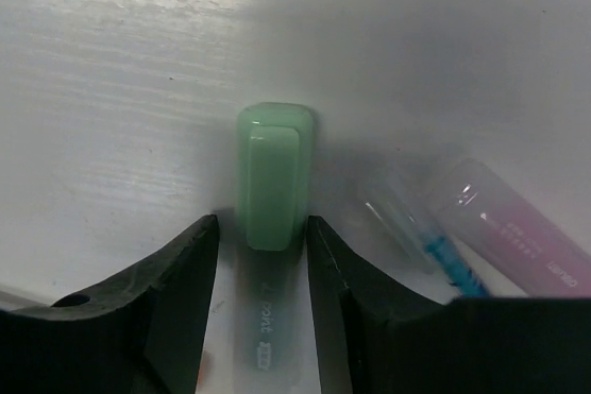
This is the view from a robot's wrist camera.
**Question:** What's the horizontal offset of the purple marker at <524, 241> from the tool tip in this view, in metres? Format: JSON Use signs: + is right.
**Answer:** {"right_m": 0.094}

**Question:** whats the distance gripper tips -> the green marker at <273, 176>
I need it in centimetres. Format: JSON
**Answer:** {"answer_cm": 2.7}

